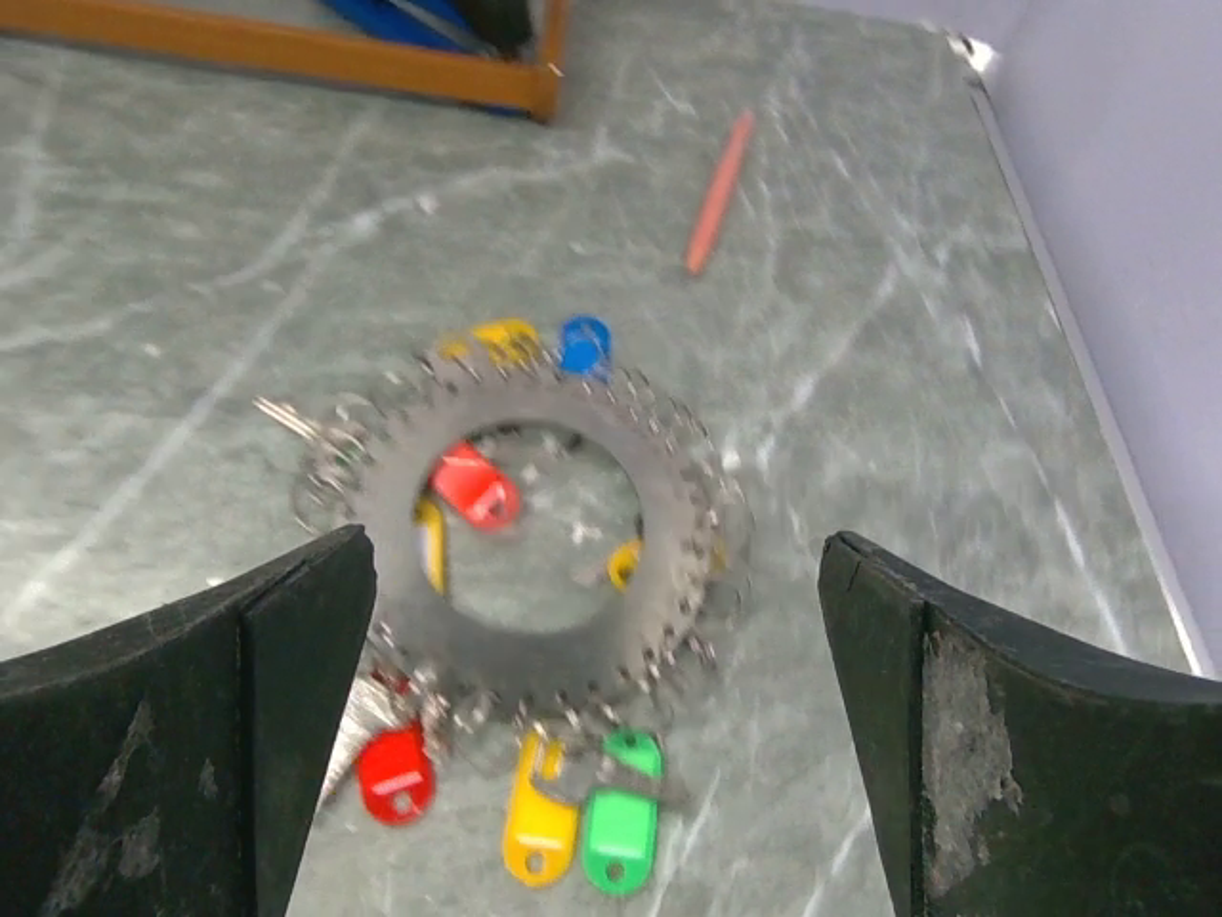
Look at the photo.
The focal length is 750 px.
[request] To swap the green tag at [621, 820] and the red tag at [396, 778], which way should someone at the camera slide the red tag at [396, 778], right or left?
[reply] right
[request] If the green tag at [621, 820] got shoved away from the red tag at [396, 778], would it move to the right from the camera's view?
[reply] yes
